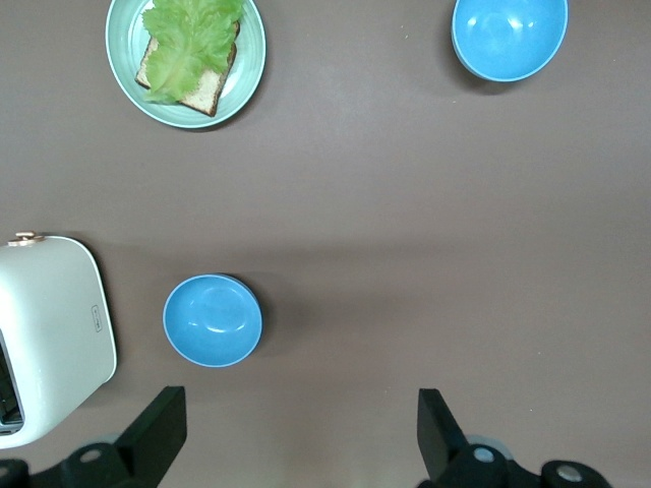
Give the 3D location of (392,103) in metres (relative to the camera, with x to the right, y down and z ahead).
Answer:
(0.084, -0.193, 0.522)

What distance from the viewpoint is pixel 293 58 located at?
0.511m

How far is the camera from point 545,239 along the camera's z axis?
22.09 inches

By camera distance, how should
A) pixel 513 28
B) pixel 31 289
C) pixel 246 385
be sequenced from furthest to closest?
pixel 246 385
pixel 513 28
pixel 31 289

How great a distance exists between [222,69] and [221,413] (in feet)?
1.662

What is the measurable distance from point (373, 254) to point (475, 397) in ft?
0.932

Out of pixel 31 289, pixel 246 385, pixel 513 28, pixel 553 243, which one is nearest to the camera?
pixel 31 289

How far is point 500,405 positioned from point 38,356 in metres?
0.640

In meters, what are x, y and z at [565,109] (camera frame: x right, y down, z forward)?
(0.316, -0.186, 0.523)

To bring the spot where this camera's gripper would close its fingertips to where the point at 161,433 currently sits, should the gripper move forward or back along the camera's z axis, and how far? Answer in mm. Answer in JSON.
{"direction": "back", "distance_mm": 35}

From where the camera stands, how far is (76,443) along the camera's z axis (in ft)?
2.095

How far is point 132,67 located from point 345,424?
598mm

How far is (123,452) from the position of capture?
0.112 meters

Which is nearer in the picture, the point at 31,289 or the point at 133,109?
the point at 31,289

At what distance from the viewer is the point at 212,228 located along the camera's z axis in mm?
560

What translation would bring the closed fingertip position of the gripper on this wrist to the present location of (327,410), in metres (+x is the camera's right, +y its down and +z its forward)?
(0.008, 0.194, 0.459)

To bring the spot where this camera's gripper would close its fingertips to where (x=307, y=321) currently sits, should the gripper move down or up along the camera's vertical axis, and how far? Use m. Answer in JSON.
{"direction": "down", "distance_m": 0.047}

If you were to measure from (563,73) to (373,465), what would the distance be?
0.645m

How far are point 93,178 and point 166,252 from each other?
142 millimetres

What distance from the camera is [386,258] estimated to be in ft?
1.865

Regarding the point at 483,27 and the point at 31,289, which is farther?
the point at 483,27

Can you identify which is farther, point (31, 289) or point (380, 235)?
point (380, 235)

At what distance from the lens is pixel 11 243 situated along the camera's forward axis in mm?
503

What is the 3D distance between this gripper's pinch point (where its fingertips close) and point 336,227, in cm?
40.6

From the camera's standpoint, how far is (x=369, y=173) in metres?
0.542

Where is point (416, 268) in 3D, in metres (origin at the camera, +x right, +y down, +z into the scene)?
(0.127, 0.030, 0.572)

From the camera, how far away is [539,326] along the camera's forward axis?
1.936 feet
